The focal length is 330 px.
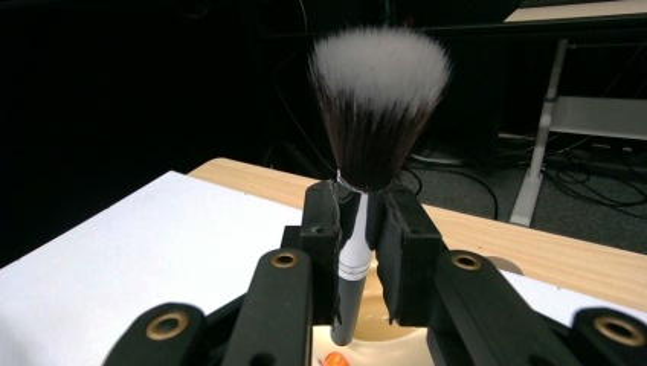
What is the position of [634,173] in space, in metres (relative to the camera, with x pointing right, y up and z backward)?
(1.360, 0.042, -1.441)

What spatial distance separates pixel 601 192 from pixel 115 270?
5.784 ft

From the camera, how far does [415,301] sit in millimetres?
76

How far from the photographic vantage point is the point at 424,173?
1.759 metres

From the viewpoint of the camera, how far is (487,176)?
1.638 m

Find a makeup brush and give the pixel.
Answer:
[366, 153]

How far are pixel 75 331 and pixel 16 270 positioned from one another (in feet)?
0.613

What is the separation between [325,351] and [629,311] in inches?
10.19

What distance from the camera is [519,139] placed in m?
1.783

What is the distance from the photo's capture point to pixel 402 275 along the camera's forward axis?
74 millimetres

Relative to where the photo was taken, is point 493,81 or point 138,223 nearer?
point 138,223

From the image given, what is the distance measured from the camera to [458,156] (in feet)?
5.407

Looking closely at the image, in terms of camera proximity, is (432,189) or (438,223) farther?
(432,189)

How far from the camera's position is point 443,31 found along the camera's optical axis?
914 mm

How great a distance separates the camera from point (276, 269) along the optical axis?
6.7 centimetres

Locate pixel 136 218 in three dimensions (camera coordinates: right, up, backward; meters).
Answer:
(-0.280, -0.054, -0.496)

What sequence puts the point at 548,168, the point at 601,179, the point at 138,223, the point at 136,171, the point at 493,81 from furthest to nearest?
1. the point at 548,168
2. the point at 601,179
3. the point at 493,81
4. the point at 136,171
5. the point at 138,223

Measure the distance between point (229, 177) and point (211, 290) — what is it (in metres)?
0.280
